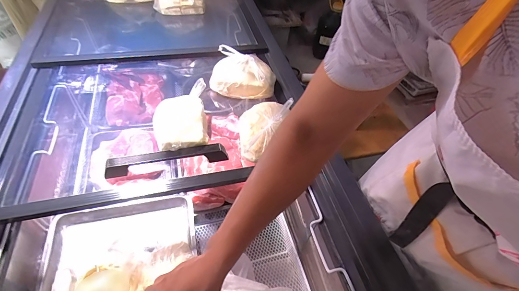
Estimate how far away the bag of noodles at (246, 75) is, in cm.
78.7
